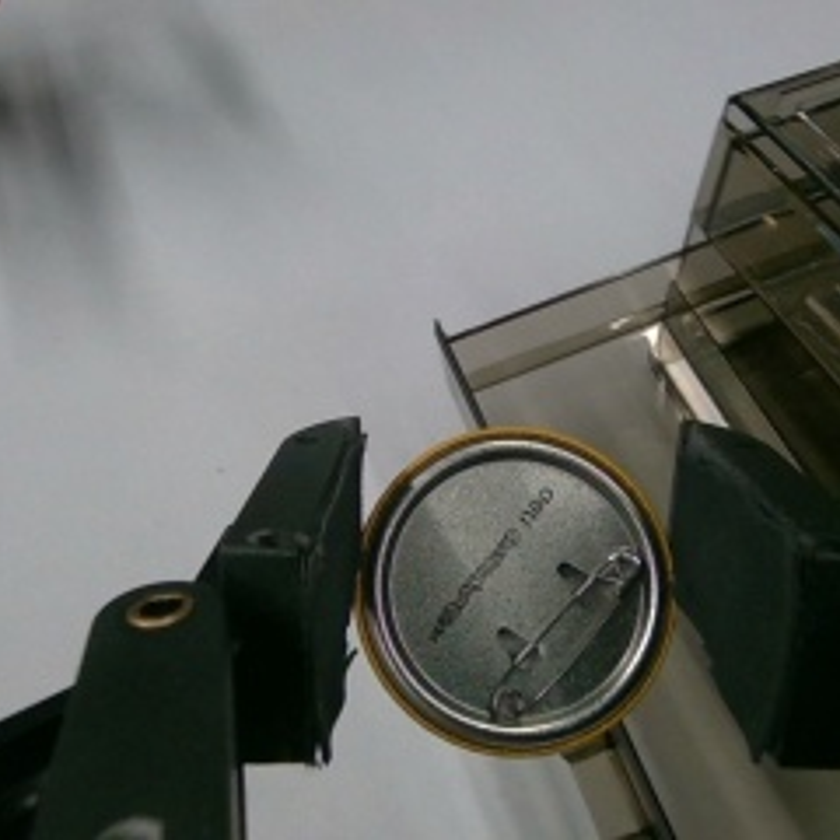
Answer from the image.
(1) How wide does the hand have to open to take the round pin badge @ (512, 593)? Reply in plain English.
Solution: About 1.4 inches.
